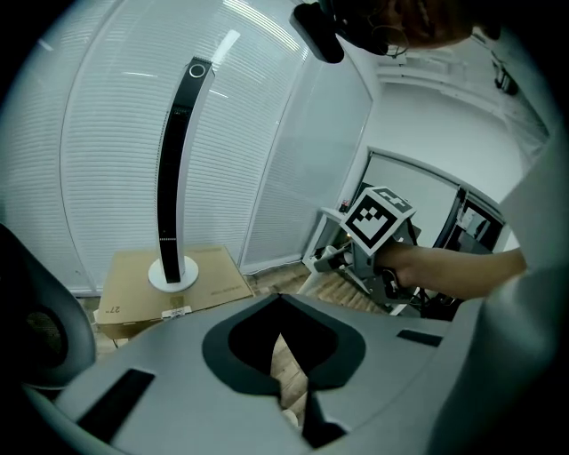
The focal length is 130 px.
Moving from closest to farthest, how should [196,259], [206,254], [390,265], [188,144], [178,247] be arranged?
[390,265] < [188,144] < [178,247] < [196,259] < [206,254]

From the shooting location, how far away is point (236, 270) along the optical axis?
0.723 meters

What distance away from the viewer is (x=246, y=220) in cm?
95.3

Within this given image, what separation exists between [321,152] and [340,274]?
5.105ft

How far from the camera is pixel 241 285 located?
0.644 metres

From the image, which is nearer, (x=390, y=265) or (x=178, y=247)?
(x=390, y=265)

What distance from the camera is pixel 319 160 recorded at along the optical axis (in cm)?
112.2

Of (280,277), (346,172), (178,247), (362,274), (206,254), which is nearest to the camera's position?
(362,274)

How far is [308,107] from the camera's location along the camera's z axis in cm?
77.9

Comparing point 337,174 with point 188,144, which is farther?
point 337,174

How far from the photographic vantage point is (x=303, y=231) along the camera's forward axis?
1511mm

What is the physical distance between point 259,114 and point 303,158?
485mm

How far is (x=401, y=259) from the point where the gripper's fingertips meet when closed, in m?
0.148

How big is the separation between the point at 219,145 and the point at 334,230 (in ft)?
5.958

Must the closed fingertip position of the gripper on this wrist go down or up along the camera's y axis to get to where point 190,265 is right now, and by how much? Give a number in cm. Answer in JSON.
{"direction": "down", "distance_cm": 14.1}

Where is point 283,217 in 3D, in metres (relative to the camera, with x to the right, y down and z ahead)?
(0.002, -0.095, 1.185)

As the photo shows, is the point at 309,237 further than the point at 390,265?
Yes

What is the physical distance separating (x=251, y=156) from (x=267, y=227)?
0.568 meters

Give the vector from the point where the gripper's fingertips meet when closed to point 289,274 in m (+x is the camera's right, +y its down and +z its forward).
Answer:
(0.063, 0.455, 1.315)

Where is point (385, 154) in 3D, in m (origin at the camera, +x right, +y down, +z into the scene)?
(1.454, -1.051, 1.491)

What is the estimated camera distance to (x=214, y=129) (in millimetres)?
542

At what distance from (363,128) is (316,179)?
1.063 metres

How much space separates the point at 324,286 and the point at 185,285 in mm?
1363

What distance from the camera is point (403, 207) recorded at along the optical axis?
0.140m

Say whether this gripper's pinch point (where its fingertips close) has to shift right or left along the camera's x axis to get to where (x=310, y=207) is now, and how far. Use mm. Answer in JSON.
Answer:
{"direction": "right", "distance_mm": 282}

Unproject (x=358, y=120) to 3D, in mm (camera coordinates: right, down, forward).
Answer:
(887, -1264, 1198)

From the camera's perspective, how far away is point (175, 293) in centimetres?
45.1
